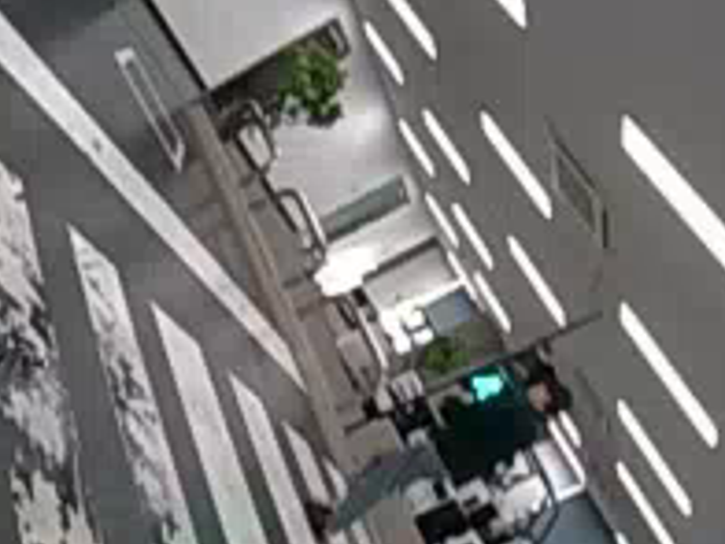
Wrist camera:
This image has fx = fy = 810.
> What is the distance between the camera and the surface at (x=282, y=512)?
About 168.5 in from the camera.
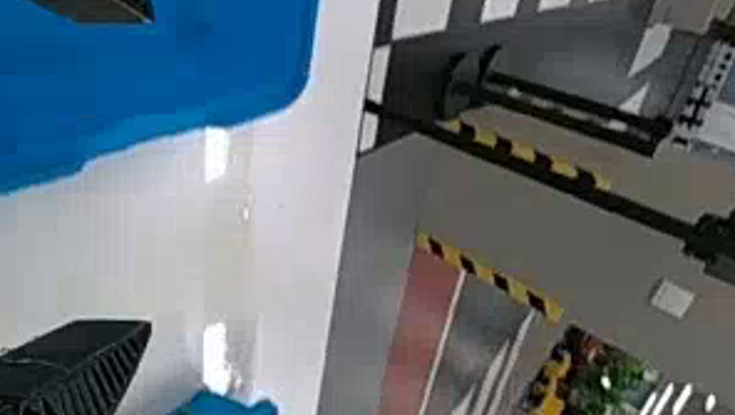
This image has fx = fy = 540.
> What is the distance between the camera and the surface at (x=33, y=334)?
About 14.4 in from the camera.
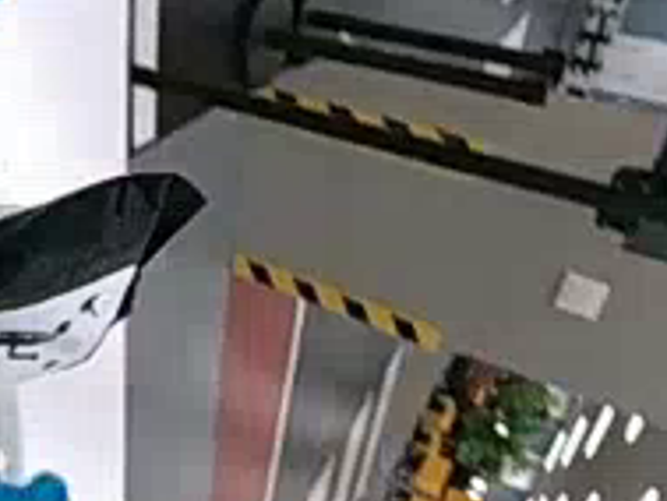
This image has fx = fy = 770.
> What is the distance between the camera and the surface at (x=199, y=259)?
About 102.5 in from the camera.
